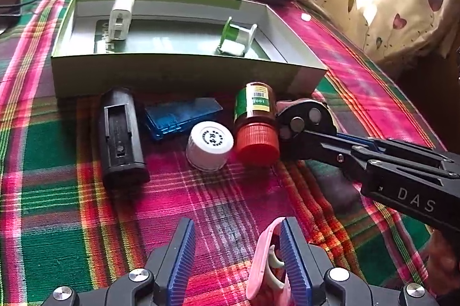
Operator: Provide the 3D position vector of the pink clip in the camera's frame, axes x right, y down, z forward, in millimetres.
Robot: (14, 52, 122)
